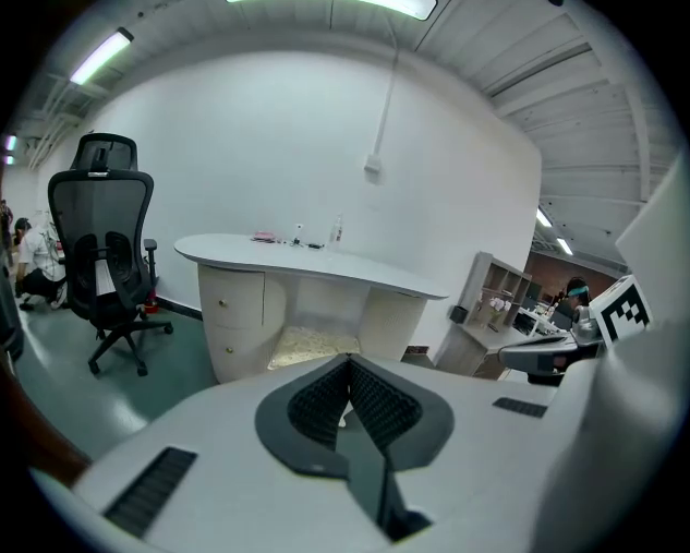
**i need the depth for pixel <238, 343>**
54.1 cm

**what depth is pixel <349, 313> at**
108.2 cm

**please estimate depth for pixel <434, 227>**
102.0 cm

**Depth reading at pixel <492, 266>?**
114.2 cm

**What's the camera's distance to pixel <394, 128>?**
81.0 cm

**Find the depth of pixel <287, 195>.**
85.1 cm

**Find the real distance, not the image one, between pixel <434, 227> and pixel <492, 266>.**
71.7 cm

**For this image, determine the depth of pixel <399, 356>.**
77.3 cm

